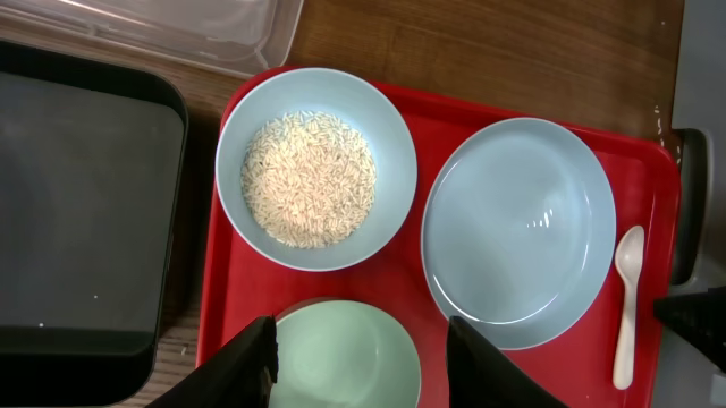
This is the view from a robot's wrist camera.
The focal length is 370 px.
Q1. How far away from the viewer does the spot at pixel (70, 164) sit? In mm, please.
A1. The camera is 221 millimeters from the spot at pixel (70, 164).

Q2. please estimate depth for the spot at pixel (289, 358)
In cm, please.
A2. Estimated at 26.2 centimeters.

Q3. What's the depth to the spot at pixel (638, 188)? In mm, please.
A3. About 345 millimeters.

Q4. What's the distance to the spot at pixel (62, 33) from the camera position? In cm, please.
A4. Depth: 21.4 centimeters.

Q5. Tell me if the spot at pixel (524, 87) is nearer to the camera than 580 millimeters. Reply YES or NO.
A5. YES.

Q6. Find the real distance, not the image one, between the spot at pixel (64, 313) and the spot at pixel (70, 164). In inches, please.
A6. Straight line: 3.6 inches.

